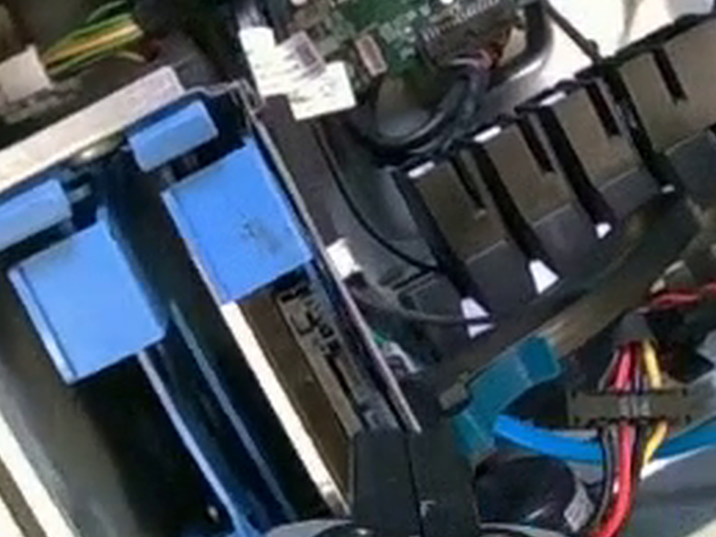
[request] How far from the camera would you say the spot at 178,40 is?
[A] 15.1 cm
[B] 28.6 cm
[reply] B
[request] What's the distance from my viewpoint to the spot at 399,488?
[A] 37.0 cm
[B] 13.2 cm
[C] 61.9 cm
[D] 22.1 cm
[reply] B
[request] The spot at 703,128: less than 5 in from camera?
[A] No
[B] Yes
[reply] A
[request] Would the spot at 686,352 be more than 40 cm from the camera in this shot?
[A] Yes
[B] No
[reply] B
